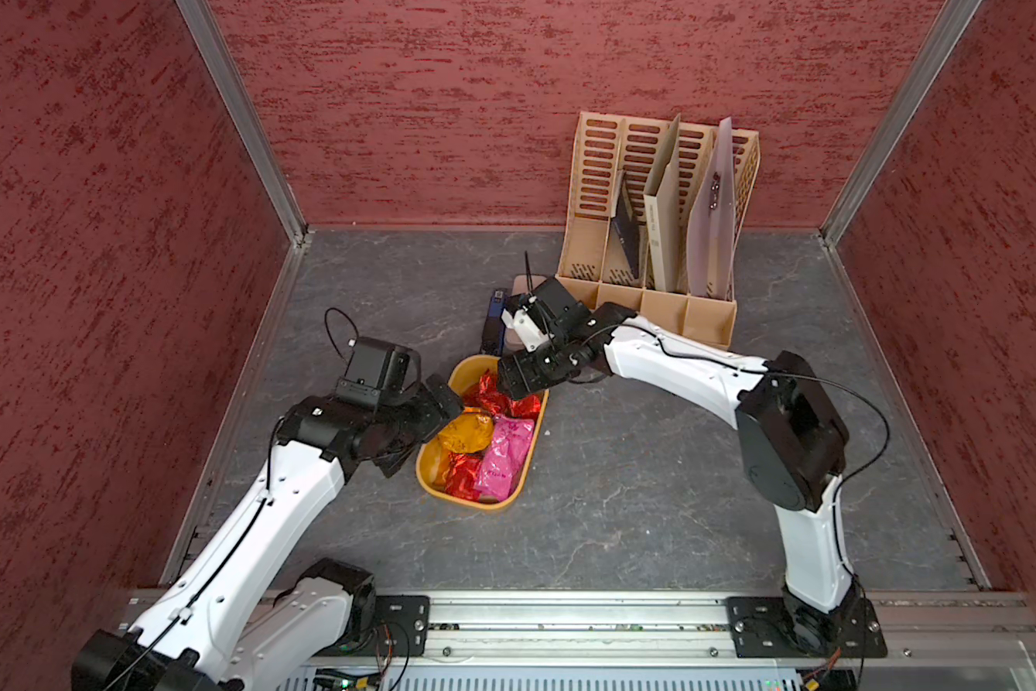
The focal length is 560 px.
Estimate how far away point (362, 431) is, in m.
0.553
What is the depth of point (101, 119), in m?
0.715
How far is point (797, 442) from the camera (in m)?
0.519
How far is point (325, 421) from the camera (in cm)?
54.7
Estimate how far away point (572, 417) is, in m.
0.957
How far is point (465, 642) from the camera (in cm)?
74.4
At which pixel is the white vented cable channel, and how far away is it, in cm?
(372, 689), 72.2 cm
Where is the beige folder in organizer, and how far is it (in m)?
(661, 194), 0.866 m
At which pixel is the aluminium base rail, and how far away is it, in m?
(514, 631), 0.768 m
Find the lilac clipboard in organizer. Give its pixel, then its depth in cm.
(711, 229), 119.2 cm
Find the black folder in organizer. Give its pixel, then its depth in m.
(629, 229), 1.039 m
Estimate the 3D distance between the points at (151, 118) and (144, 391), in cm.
39.1
